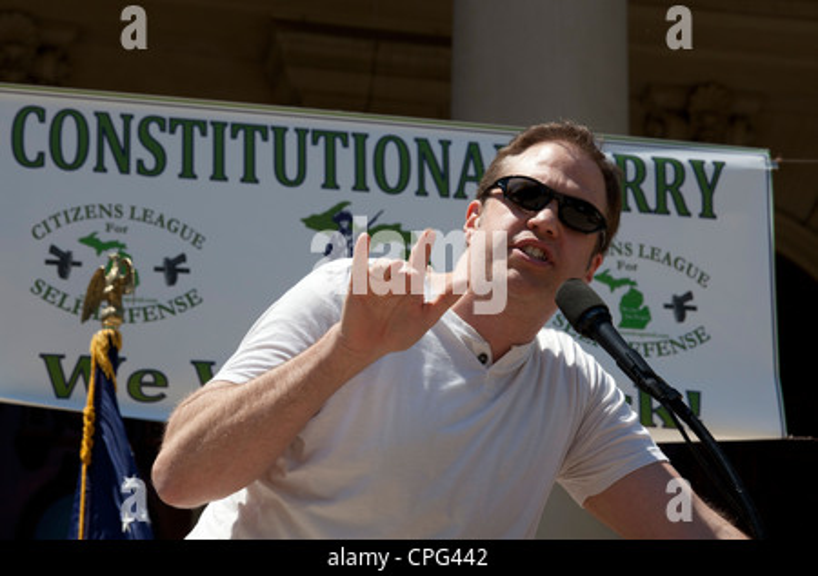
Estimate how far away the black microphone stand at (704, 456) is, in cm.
208.0
